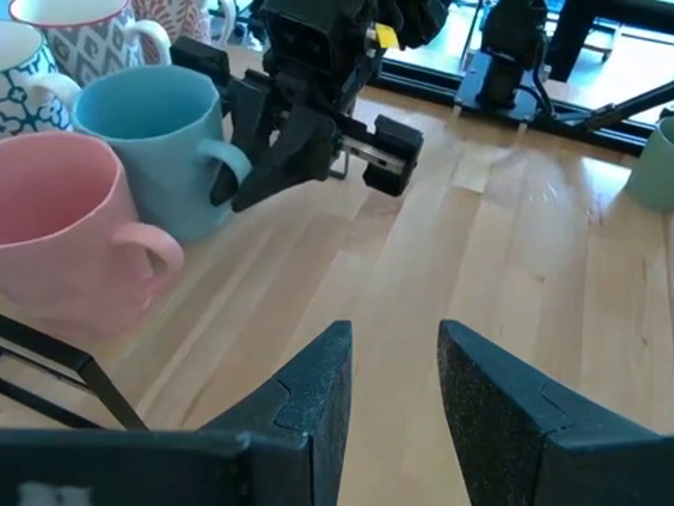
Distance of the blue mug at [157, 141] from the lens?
Maybe 0.254 m.
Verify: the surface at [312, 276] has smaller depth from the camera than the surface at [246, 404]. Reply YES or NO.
NO
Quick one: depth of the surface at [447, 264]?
0.531 m, roughly.
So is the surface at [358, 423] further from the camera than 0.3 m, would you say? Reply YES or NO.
YES
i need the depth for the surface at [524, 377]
0.074 m.
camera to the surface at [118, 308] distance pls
About 0.271 m from the camera.
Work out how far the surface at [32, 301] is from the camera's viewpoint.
The surface at [32, 301] sits about 0.239 m away.
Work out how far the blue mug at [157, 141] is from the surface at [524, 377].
Around 0.237 m.
